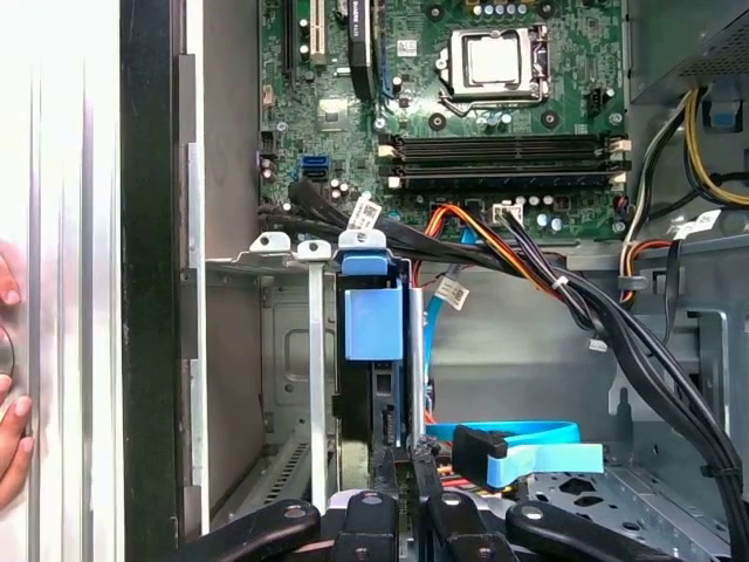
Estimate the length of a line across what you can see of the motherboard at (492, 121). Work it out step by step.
Real span ≈ 24.4 cm
Endpoints: (261, 121), (625, 121)
Span in the image = 625 - 261 = 364 px
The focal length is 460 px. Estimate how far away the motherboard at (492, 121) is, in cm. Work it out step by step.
Depth = focal length * real span / span in the image = 460 * 24.4 / 364 = 30.8 cm
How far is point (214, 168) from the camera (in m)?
0.228
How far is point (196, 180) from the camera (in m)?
0.162
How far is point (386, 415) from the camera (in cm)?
17.5
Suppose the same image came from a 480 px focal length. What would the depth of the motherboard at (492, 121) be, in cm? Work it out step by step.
Depth = focal length * real span / span in the image = 480 * 24.4 / 364 = 32.2 cm
